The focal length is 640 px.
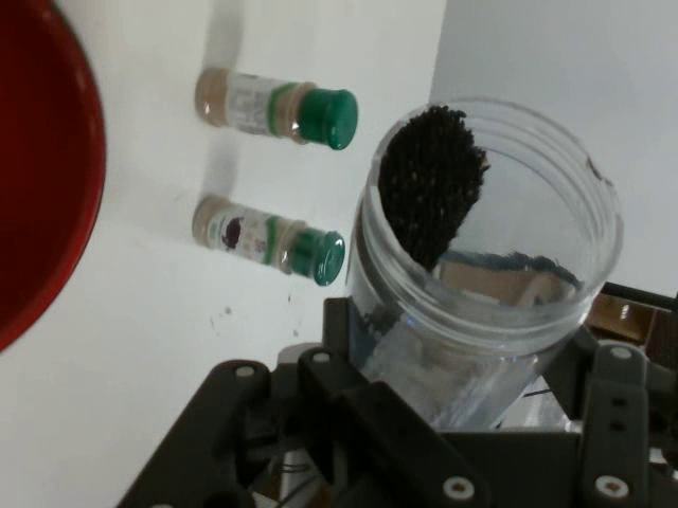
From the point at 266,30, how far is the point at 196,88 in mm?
85

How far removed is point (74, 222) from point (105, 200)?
0.302 feet

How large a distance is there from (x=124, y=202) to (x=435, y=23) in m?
0.510

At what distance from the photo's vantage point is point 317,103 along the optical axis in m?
0.378

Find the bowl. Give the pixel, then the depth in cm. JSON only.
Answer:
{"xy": [53, 192], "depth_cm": 28.0}

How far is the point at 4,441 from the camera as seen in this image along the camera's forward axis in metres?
0.346

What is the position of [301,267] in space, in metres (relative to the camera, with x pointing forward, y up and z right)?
(0.413, -0.009, -0.025)

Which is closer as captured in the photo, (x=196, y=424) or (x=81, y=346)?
(x=196, y=424)

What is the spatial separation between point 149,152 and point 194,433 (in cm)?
30.1

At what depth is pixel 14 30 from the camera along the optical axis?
0.803 feet

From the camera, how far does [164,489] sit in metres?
0.102

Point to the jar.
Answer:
(498, 266)

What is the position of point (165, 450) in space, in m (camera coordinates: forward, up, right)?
(0.112, -0.034, -0.030)

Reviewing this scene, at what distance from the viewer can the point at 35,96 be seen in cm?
26.6

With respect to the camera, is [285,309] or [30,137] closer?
[30,137]

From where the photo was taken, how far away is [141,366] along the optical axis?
431 mm

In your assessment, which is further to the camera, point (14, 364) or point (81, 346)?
point (81, 346)

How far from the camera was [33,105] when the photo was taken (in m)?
0.269

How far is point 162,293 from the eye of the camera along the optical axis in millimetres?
432
